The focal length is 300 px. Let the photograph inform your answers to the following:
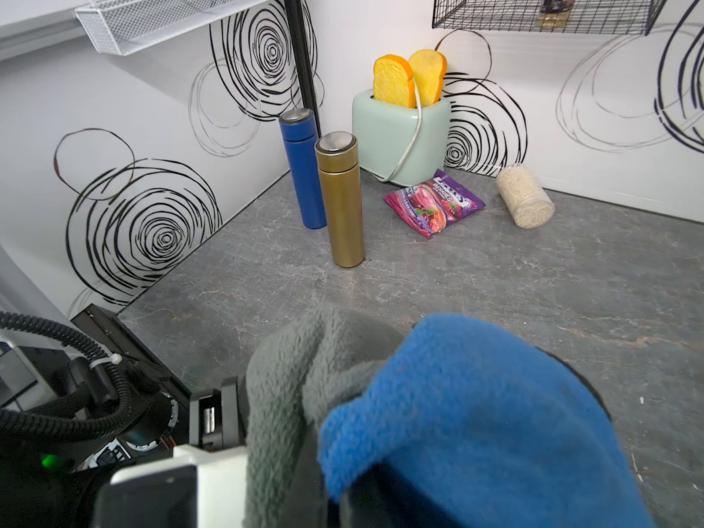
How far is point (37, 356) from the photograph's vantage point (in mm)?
181

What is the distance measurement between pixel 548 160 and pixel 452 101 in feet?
0.792

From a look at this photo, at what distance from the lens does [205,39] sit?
0.586 metres

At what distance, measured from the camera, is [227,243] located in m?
0.642

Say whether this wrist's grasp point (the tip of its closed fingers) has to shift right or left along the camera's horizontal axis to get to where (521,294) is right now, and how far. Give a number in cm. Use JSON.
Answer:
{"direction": "right", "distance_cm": 28.2}

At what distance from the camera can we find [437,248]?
585 mm

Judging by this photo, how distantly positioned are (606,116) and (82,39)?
90.6 cm

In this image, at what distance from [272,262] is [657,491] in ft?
1.960

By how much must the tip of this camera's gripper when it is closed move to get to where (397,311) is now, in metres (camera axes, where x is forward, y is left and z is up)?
(0.405, -0.080, -0.024)

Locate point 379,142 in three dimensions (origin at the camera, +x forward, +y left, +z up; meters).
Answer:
(0.671, -0.060, 0.256)

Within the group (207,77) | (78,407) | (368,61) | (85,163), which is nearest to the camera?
(78,407)

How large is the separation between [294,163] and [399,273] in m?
0.274

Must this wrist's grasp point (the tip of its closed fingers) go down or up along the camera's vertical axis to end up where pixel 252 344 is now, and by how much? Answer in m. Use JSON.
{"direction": "down", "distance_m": 0.075}

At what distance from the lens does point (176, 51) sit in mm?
547

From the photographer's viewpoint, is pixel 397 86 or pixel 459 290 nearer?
pixel 459 290

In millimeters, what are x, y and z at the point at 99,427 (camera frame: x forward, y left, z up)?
(171, 155, -94)

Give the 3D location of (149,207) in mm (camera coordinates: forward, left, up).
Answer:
(593, 429, 110)

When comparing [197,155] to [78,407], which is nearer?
[78,407]

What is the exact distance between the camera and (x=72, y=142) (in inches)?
17.95

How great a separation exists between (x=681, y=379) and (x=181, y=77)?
918mm

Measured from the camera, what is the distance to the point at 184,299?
0.551m

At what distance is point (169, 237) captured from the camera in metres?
0.650

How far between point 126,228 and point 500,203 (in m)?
0.782

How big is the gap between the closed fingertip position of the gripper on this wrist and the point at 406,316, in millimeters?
411

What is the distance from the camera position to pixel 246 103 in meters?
0.715

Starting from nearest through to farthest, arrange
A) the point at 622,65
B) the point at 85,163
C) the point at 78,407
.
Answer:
the point at 78,407 < the point at 85,163 < the point at 622,65

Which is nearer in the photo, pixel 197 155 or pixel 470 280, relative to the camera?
pixel 470 280
